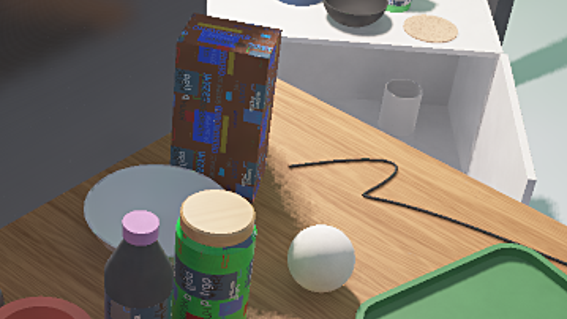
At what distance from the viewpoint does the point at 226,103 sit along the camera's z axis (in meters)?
1.142

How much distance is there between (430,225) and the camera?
121.3 centimetres

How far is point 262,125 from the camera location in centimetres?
116.1

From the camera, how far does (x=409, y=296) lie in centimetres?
111.0

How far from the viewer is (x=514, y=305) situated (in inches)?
43.93

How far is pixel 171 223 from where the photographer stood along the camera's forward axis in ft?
3.805

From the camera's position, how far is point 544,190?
2.814 meters
